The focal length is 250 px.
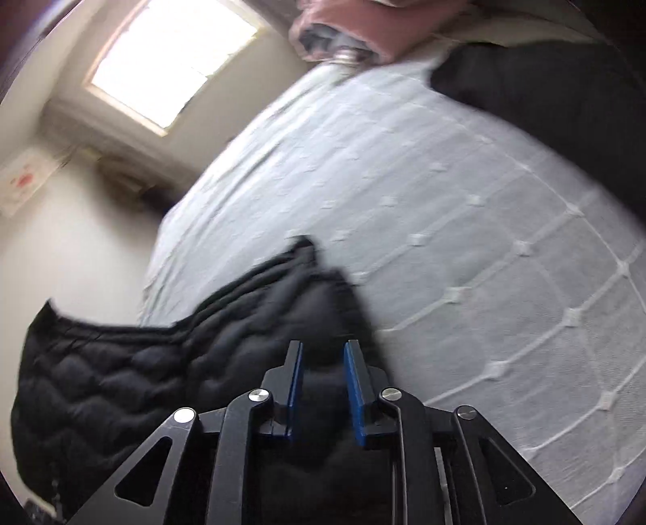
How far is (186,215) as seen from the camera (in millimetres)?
883

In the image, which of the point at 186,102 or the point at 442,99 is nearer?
the point at 442,99

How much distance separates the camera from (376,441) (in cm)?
6.2

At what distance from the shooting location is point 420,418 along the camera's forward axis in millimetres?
61

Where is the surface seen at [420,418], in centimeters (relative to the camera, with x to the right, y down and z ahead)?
(2.9, 4.1, 6.1)

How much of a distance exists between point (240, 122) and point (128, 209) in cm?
126.3

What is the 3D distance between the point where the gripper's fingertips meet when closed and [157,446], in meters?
0.096

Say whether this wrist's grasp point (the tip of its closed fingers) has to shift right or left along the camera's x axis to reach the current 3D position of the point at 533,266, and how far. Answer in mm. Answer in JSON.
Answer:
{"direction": "right", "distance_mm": 146}

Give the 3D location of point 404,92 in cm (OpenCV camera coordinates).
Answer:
(14.8, -33.9, 34.1)

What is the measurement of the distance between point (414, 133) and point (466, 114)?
0.080 meters

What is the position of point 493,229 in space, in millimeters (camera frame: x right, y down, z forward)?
(136, -39, 162)

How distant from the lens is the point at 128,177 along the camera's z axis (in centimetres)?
148.0

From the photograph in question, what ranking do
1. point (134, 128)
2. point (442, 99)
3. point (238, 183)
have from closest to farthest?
point (442, 99)
point (238, 183)
point (134, 128)

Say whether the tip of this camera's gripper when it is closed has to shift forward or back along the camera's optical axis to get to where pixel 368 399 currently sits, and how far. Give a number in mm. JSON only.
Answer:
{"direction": "back", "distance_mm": 56}

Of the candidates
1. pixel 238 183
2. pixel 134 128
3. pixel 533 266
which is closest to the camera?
pixel 533 266

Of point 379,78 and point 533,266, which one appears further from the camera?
point 379,78

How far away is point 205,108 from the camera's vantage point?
162.0cm

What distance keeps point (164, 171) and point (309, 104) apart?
1.814 meters

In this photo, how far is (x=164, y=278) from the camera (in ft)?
2.322

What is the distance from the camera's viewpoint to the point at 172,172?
1.802 meters

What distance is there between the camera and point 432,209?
0.212m

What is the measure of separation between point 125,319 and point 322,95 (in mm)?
1744

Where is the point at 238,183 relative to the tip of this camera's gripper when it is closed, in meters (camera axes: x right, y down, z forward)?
(-0.229, -0.297, 0.485)

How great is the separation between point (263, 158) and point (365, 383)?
0.643 m

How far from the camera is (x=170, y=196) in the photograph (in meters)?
1.910

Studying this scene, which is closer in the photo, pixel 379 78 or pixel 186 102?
pixel 379 78

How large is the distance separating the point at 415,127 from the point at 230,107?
2.113 meters
